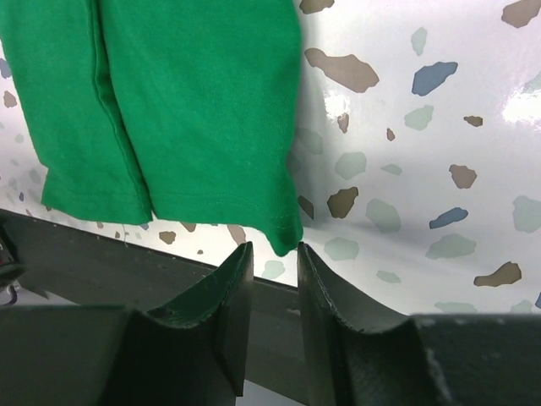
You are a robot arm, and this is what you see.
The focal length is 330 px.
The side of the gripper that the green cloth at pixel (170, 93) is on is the left.
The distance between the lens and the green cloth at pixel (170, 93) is 16.0 cm.
